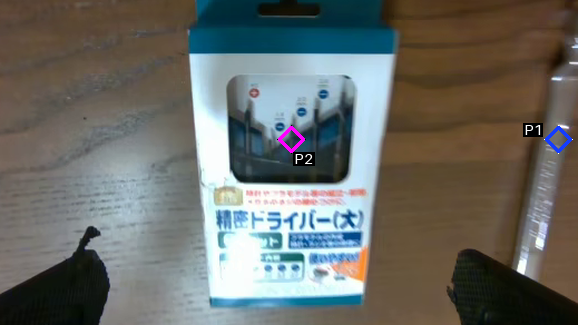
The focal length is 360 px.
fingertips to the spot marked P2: right by 0.006 m, up by 0.013 m and forward by 0.064 m
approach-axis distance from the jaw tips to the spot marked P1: 0.087 m
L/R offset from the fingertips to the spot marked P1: right by 0.135 m
